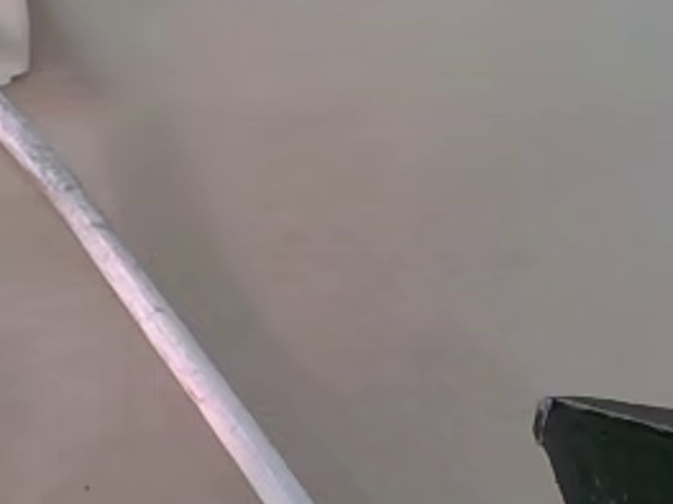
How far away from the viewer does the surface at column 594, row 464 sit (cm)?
9.7 centimetres

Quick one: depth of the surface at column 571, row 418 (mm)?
103 millimetres

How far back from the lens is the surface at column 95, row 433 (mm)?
160 millimetres

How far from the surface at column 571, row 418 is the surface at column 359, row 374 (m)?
0.080 metres

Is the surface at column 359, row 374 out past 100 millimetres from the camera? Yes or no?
yes

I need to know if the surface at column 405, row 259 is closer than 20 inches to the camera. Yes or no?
yes

